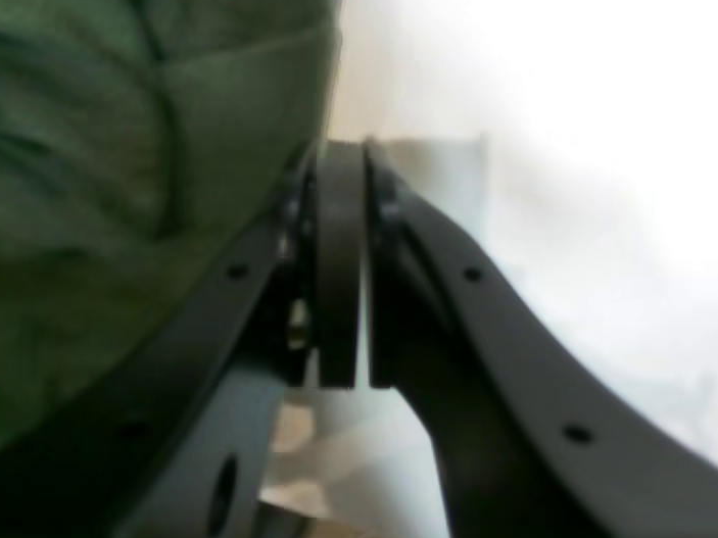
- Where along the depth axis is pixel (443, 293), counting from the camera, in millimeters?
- 81 mm.
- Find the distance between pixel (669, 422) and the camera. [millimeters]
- 169 mm.
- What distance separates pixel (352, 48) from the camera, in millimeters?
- 148 mm.
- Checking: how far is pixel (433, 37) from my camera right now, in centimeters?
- 14.3 cm.
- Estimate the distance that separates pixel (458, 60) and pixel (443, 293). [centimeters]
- 8.7 cm.
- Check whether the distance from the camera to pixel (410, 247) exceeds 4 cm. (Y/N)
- Y.
